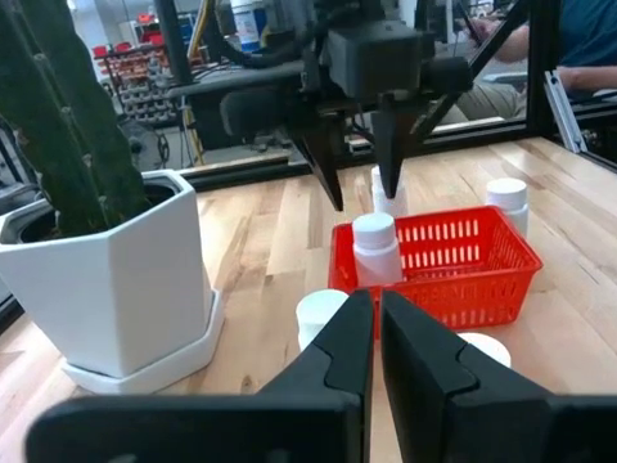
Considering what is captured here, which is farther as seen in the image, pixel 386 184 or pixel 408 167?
pixel 408 167

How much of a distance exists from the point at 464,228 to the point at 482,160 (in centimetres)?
33.5

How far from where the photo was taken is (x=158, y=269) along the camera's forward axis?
0.312 m

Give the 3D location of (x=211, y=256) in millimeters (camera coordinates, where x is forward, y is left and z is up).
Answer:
(542, 123, -32)

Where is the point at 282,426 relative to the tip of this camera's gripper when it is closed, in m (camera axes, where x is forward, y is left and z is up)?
(-0.073, 0.020, 0.004)

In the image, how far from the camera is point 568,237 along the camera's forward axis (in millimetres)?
418

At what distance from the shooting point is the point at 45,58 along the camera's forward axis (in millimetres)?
269

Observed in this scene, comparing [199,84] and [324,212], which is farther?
[199,84]

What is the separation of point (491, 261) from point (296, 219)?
0.962 feet

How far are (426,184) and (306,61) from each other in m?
0.375

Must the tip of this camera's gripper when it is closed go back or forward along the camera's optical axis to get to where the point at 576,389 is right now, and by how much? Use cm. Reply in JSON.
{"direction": "forward", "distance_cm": 14.7}

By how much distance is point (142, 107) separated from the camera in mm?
3526

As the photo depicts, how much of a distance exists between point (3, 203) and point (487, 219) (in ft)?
12.667

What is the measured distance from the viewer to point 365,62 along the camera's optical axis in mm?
235

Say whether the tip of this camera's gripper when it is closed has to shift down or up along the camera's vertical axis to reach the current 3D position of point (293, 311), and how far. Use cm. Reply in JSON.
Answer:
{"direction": "down", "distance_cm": 5.6}

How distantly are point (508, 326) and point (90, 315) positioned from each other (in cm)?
31.7

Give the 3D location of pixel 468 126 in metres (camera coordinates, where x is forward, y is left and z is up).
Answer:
(0.772, -0.305, 0.199)

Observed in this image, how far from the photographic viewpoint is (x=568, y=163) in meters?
0.592

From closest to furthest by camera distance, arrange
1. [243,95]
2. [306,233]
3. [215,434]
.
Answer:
[215,434]
[243,95]
[306,233]

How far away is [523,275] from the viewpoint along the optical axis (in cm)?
29.2

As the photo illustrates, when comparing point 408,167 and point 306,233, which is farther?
point 408,167

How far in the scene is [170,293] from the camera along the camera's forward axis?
32.6 centimetres

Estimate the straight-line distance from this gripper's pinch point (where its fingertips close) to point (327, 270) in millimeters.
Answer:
347

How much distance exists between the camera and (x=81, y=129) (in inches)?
11.41

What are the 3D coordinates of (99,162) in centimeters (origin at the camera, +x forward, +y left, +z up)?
(30.2, 14.6, 4.8)

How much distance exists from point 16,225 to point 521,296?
38.3cm

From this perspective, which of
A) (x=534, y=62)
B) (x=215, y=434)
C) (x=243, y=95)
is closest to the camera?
(x=215, y=434)
